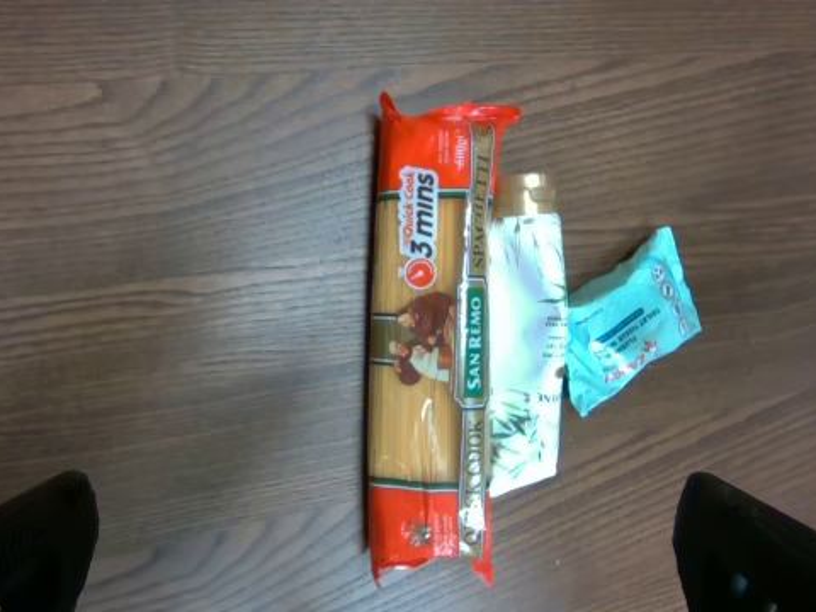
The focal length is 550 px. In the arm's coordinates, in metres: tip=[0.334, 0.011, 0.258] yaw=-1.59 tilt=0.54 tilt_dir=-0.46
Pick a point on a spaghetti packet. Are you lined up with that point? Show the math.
Spaghetti packet: at (429, 512)
Spot straight below the gripper: (271, 368)
Gap right in the picture ≈ 0.094 m
Gap up in the picture ≈ -0.086 m
Picture right, in the arm's axes = (cos(yaw), sin(yaw)) = (cos(-1.59), sin(-1.59)) = (-0.019, -1.000)
Picture up, in the arm's axes = (-sin(yaw), cos(yaw)) = (1.000, -0.019)
Move = gap right × picture right + gap up × picture up = 0.094 × (-0.019, -1.000) + (-0.086) × (1.000, -0.019) = (-0.088, -0.092) m
Goal = tip + move = (0.334, 0.011) + (-0.088, -0.092) = (0.246, -0.081) m
Distance to move = √((-0.088)² + (-0.092)²) = 0.127 m
Lined up (within 0.02 m)? 0.127 ≥ 0.02, so no
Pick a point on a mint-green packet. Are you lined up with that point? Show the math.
Mint-green packet: at (633, 306)
Spot straight below the gripper: (271, 368)
Gap right in the picture ≈ 0.249 m
Gap up in the picture ≈ 0.043 m
Picture right, in the arm's axes = (cos(yaw), sin(yaw)) = (cos(-1.59), sin(-1.59)) = (-0.019, -1.000)
Picture up, in the arm's axes = (-sin(yaw), cos(yaw)) = (1.000, -0.019)
Move = gap right × picture right + gap up × picture up = 0.249 × (-0.019, -1.000) + 0.043 × (1.000, -0.019) = (0.038, -0.250) m
Goal = tip + move = (0.334, 0.011) + (0.038, -0.250) = (0.372, -0.239) m
Distance to move = √(0.038² + (-0.250)²) = 0.253 m
Lined up (within 0.02 m)? 0.253 ≥ 0.02, so no
